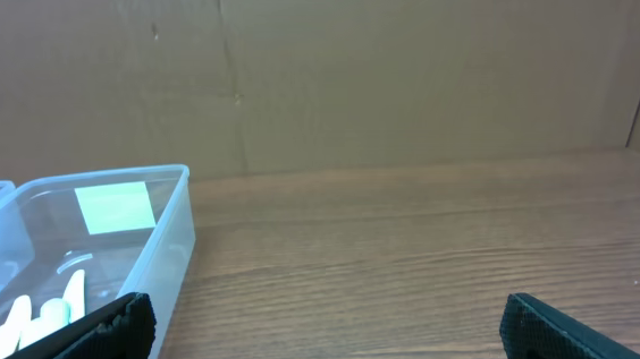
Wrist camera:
direct distance the surface at (76, 263)–the surface at (482, 27)	63.9 cm
the surface at (9, 93) range from camera	56.7 cm
the surface at (482, 27) camera depth	54.8 cm
